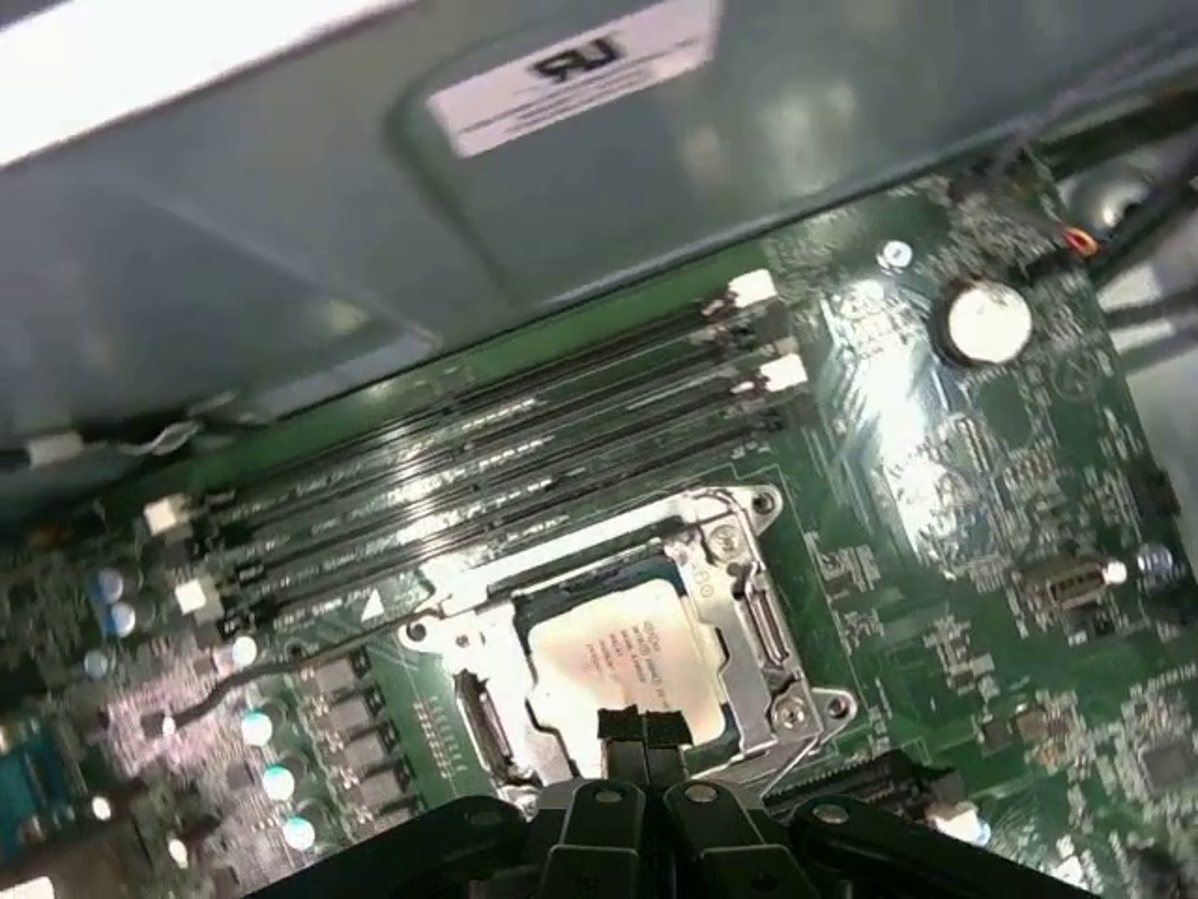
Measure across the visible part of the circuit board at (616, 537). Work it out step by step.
Actual size: about 30.2 cm
Opposite edges: (24, 539), (1175, 537)
Size in the image = sqrt((1175 - 24)^2 + (539 - 537)^2) = 1151 px
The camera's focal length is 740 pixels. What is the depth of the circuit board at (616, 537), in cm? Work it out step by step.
Distance = focal length * actual size / size in the image = 740 * 30.2 / 1151 = 19.4 cm
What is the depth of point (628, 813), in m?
0.11
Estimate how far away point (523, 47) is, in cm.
6.9
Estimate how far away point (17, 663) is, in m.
0.19
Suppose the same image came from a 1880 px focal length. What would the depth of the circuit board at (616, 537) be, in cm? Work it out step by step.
Distance = focal length * actual size / size in the image = 1880 * 30.2 / 1151 = 49.3 cm
